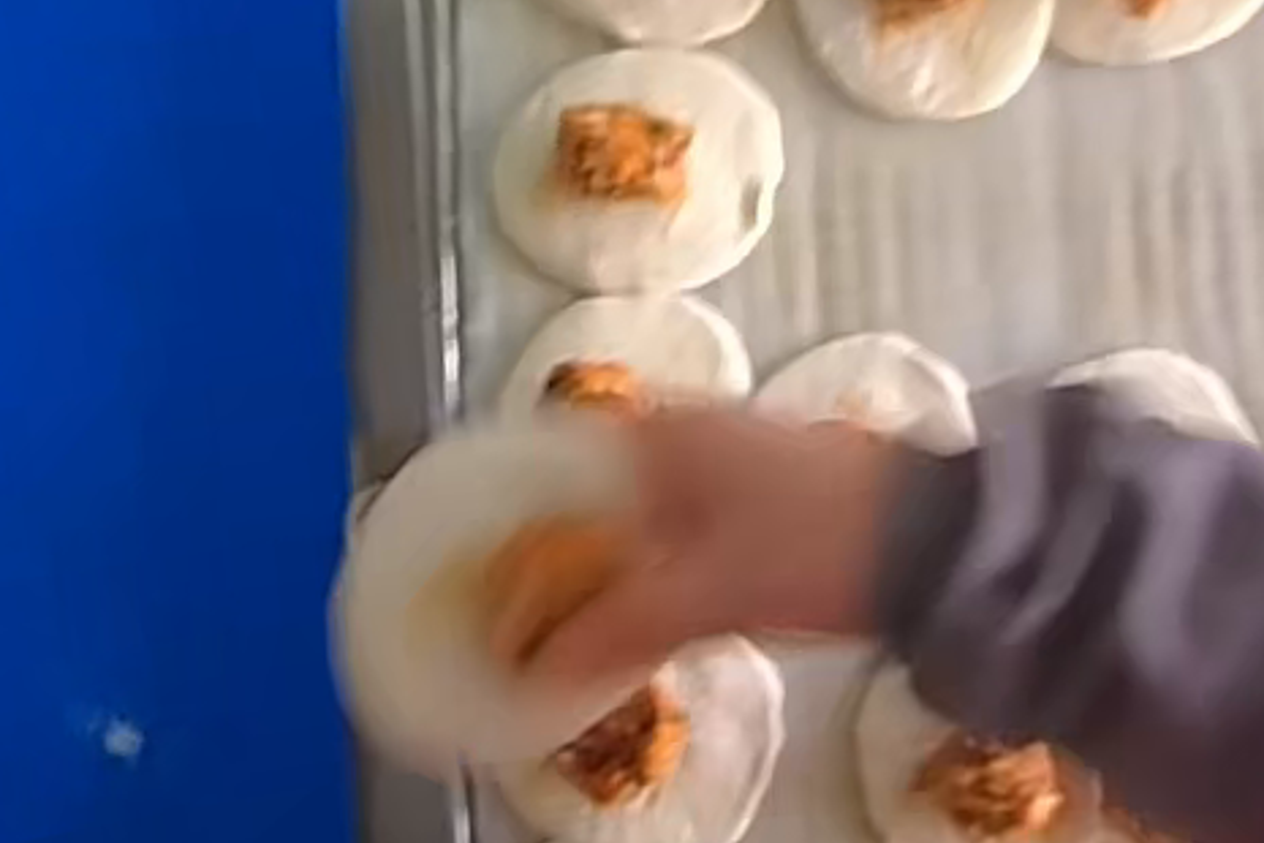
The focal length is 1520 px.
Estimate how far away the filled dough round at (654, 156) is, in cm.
52.3
